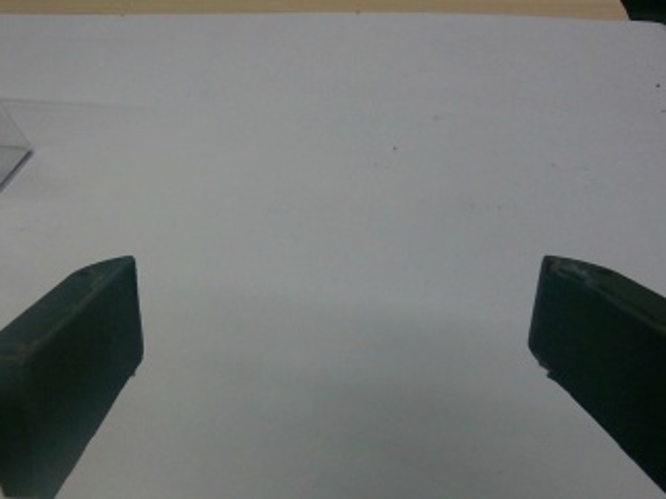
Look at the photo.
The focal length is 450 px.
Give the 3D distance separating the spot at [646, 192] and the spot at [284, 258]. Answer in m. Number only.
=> 0.167
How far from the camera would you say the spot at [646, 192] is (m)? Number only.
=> 0.217
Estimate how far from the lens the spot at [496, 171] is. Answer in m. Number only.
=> 0.229
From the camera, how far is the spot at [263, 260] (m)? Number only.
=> 0.199
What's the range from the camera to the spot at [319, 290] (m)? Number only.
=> 0.189
